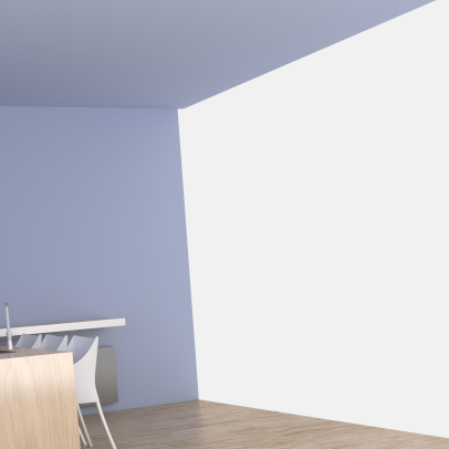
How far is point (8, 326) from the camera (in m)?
6.96
